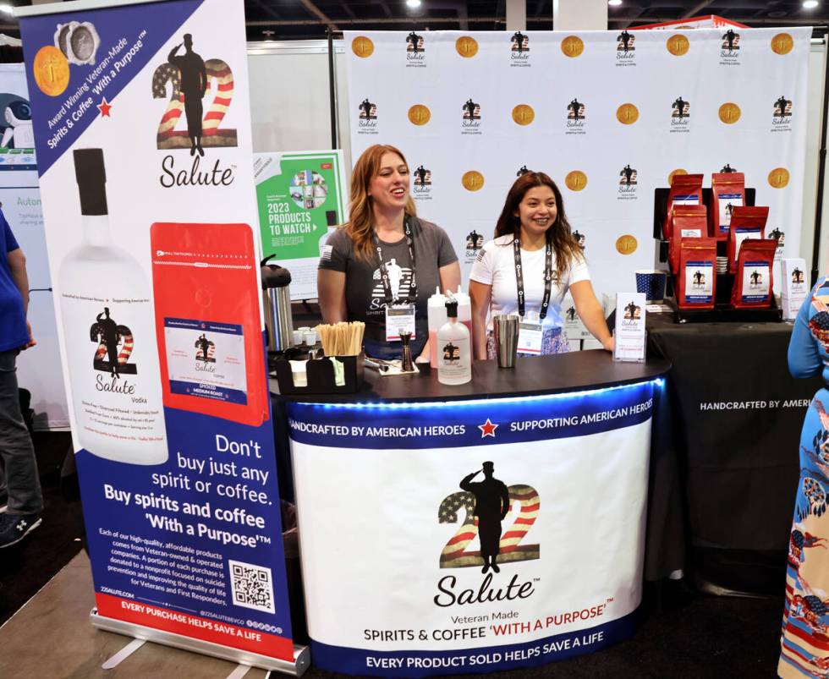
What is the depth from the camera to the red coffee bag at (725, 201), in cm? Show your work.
Opposite edges: (726, 171), (723, 240)
Real size across the view ≈ 25.2 cm
Size in the image = √((726 − 723)² + (240 − 171)²) = 69 px
Focal length ≈ 690 px
Distance from the camera = focal length × real size ÷ size in the image = 690 × 25.2 ÷ 69 = 252.0 cm
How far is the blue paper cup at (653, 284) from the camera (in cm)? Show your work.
Opposite edges: (651, 270), (651, 302)
Real size across the view ≈ 12.9 cm
Size in the image = 302 − 270 = 32 px
Distance from the camera = focal length × real size ÷ size in the image = 690 × 12.9 ÷ 32 = 278.2 cm
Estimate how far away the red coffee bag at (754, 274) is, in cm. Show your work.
Opposite edges: (756, 239), (751, 309)
Real size across the view ≈ 24.0 cm
Size in the image = √((756 − 751)² + (309 − 239)²) = 70 px
Distance from the camera = focal length × real size ÷ size in the image = 690 × 24.0 ÷ 70 = 236.6 cm
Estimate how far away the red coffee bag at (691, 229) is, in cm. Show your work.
Opposite edges: (675, 205), (675, 274)
Real size across the view ≈ 24.4 cm
Size in the image = 274 − 205 = 69 px
Distance from the camera = focal length × real size ÷ size in the image = 690 × 24.4 ÷ 69 = 244.0 cm
